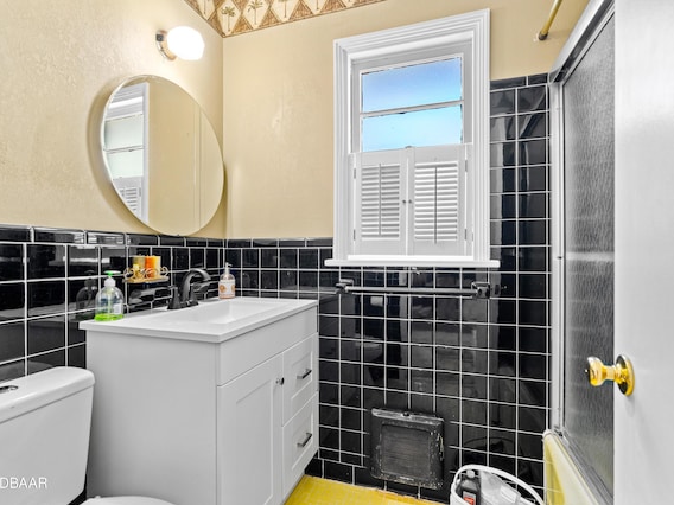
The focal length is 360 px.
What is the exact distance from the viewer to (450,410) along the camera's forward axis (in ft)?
5.56

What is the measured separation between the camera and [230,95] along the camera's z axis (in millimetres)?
2076

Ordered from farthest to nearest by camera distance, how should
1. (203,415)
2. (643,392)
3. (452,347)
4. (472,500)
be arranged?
1. (452,347)
2. (472,500)
3. (203,415)
4. (643,392)

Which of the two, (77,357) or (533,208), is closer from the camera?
(77,357)

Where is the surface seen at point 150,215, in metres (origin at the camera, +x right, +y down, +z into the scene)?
(-0.81, -0.16, 1.56)

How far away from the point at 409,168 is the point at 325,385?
1.18m

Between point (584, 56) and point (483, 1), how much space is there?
0.62 m

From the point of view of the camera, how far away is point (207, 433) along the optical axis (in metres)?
1.11

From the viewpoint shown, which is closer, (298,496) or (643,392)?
(643,392)

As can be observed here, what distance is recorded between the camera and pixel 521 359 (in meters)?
1.61

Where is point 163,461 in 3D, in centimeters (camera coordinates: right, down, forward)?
(-55, 67, 115)

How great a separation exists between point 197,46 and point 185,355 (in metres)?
1.43

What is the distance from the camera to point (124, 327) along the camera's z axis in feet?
3.88

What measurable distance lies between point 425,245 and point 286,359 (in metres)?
0.84

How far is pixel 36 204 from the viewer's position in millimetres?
1149

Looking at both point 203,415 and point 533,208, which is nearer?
point 203,415

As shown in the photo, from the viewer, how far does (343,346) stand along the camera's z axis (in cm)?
185

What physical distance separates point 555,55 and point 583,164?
62 centimetres

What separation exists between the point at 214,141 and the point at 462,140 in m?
1.29

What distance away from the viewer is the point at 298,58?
195cm

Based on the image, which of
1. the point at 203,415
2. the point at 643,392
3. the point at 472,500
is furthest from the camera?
the point at 472,500

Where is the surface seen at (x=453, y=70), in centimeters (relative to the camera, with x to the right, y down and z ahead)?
(58, -90, 181)

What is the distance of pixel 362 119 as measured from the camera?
76.9 inches
